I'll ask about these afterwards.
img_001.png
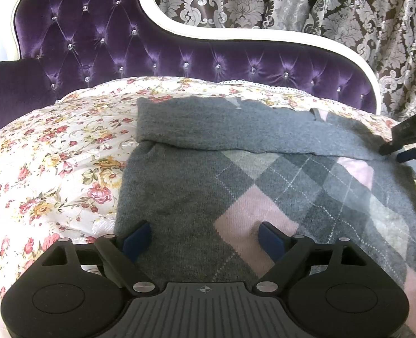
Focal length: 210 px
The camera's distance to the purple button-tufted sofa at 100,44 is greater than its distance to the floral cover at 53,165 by 10.8 inches.
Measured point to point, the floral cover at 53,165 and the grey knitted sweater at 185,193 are 6.5 inches apart.
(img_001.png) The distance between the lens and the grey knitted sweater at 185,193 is 6.4 inches.
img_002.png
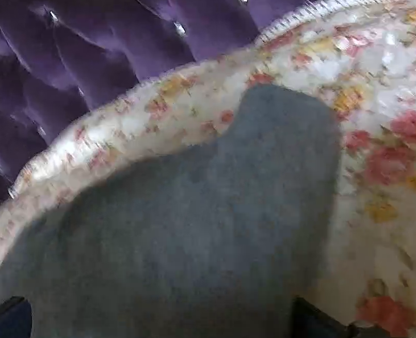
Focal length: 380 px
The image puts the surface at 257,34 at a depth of 16.0 inches.
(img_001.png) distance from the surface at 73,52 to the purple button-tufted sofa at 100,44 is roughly 3.4 inches
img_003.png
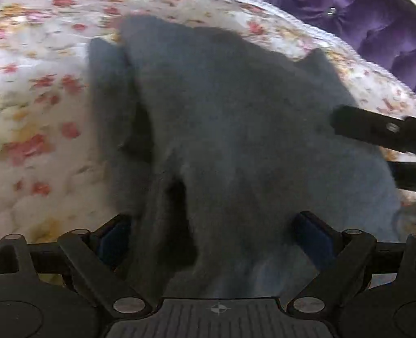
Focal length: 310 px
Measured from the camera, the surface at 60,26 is 8.5 inches away.
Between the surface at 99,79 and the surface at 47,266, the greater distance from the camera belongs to the surface at 99,79.
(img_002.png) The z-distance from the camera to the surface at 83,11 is 18.7 inches.
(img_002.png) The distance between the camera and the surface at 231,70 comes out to 13.0 inches.
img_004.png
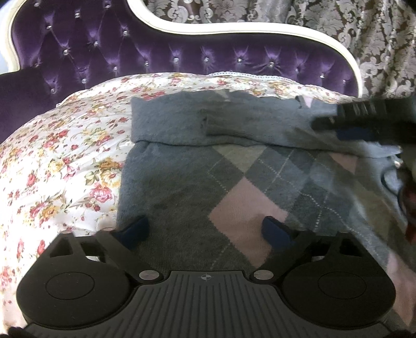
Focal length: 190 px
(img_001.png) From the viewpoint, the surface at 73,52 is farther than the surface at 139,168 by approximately 10.1 inches.
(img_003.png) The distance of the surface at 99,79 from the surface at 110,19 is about 4.1 inches.
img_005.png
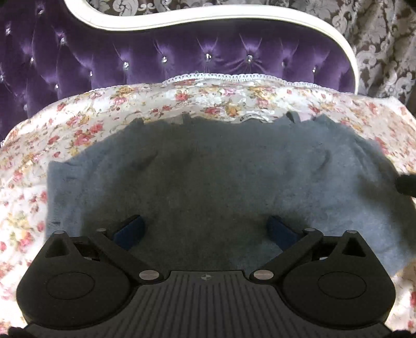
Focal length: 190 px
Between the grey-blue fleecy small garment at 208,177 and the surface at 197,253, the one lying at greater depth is the grey-blue fleecy small garment at 208,177.
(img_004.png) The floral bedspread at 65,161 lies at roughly 8.0 inches from the camera.
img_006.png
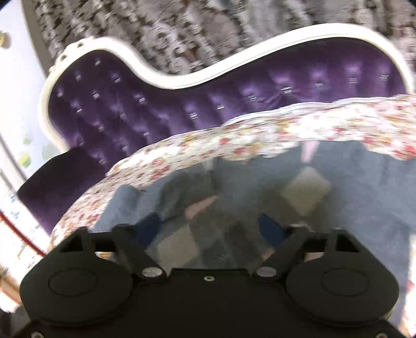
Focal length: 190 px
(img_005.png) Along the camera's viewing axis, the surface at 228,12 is 12.8 inches out.
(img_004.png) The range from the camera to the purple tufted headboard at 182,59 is 19.9 inches.
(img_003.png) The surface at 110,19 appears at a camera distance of 9.9 inches.
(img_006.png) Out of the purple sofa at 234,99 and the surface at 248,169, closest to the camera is the surface at 248,169.
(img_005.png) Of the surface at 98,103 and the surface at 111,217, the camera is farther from the surface at 98,103.
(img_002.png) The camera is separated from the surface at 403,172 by 6.2 inches.
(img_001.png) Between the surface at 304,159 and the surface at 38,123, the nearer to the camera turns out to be the surface at 304,159.
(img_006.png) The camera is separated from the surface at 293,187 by 9.3 inches.
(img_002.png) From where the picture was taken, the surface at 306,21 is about 13.0 inches away.
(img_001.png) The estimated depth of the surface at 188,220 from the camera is 5.6 inches.
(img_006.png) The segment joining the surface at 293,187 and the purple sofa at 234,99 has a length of 13.6 inches.
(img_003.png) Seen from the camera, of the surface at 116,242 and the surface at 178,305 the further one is the surface at 116,242.
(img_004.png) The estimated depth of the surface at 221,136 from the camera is 8.9 inches.
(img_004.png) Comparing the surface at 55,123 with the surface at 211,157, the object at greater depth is the surface at 55,123.
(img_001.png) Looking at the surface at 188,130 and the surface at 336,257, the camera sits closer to the surface at 336,257.
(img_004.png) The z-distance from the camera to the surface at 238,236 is 5.2 inches.
